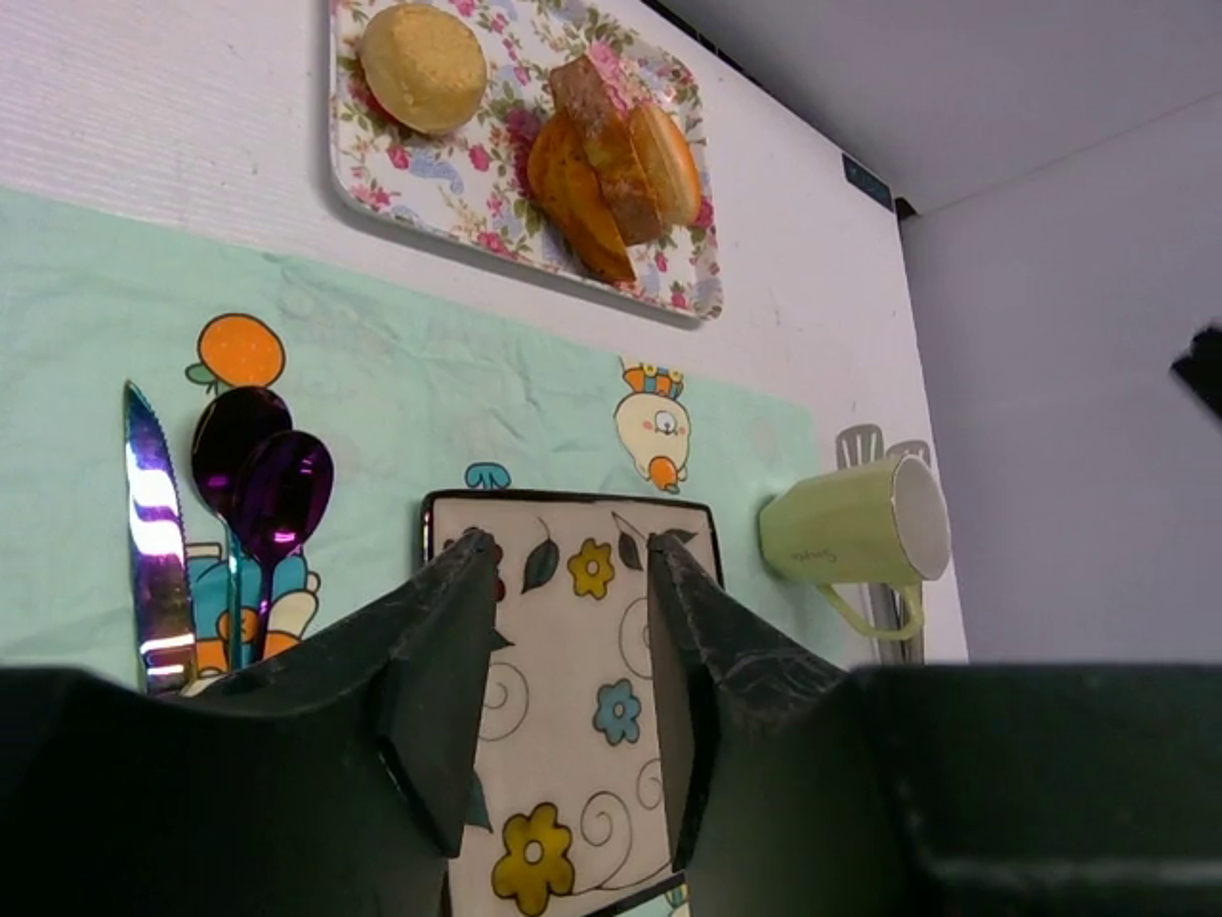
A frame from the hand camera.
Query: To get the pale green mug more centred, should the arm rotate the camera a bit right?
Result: yes
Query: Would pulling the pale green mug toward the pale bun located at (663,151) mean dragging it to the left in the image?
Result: yes
